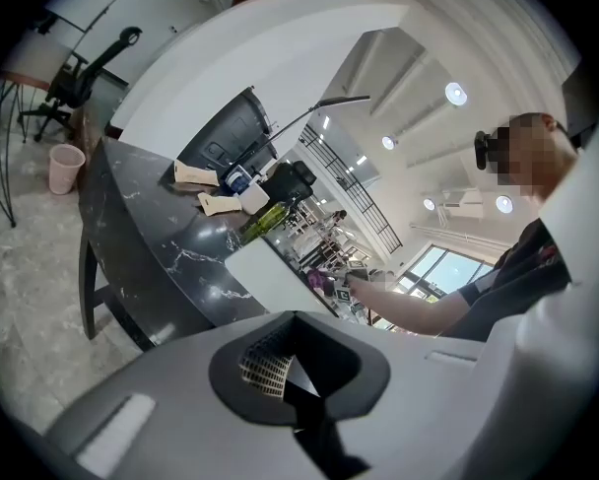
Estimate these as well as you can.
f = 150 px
**Point to the dark marble desk.**
column 166, row 252

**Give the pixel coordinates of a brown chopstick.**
I don't see a brown chopstick.

